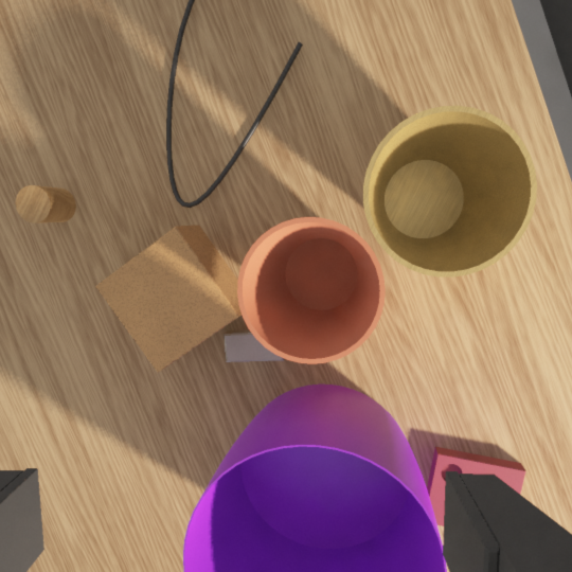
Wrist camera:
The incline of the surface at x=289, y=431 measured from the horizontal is 89 degrees.
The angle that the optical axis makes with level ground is 79 degrees.
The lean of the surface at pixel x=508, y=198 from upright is 7 degrees.
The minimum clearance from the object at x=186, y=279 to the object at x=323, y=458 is 0.067 metres.
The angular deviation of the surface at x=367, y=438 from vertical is 1 degree.
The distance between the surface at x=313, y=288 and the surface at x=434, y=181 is 0.120 metres.
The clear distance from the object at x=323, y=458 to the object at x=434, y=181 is 0.104 metres.
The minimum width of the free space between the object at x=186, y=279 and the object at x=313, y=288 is 0.020 metres.
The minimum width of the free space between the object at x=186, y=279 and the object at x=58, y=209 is 0.066 metres.
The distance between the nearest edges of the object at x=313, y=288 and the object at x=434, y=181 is 0.007 metres.
